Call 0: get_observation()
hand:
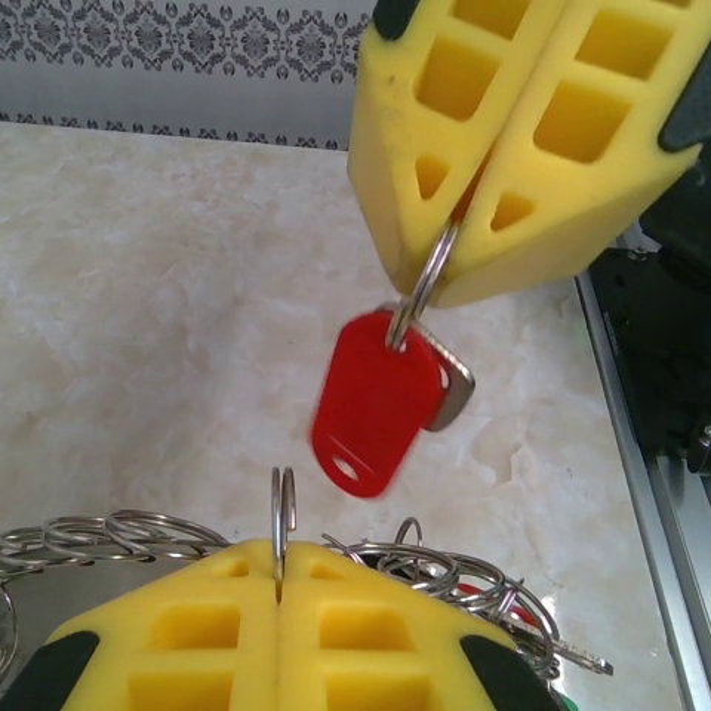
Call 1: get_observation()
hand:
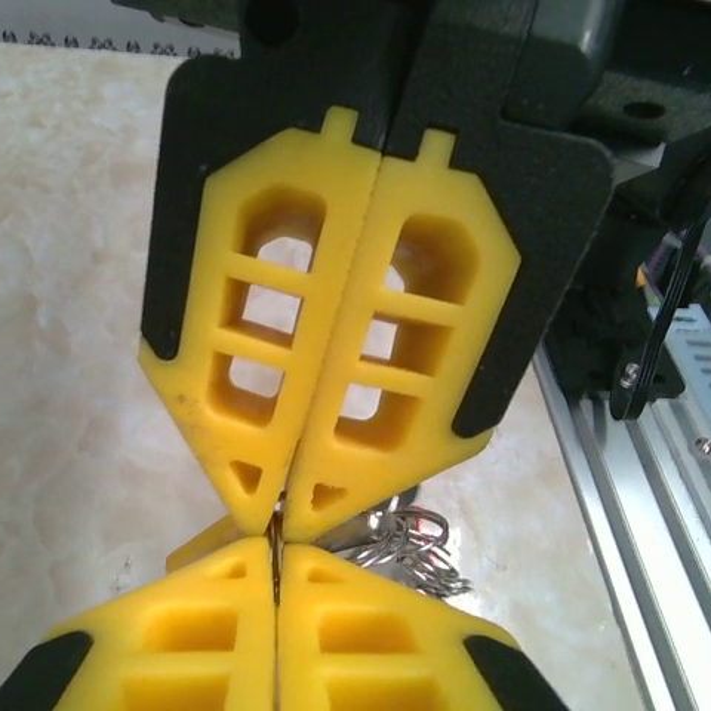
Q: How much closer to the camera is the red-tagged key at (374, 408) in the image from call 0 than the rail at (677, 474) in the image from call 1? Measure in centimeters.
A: 19.5 centimeters
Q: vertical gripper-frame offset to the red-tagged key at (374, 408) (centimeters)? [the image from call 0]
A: 1.8 centimeters up
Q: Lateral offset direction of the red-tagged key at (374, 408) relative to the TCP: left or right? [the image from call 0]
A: right
